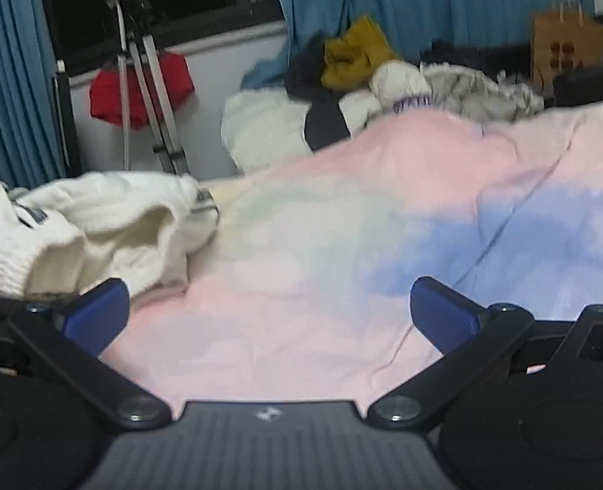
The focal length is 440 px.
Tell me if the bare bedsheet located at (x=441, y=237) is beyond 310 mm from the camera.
Yes.
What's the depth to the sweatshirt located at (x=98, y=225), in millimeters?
412 mm.
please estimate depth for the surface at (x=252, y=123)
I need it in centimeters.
125.4 cm.
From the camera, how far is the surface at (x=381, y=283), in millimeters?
418 mm.
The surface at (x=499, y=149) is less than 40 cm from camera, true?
No.
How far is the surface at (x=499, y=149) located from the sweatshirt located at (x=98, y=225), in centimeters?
52.6 cm.
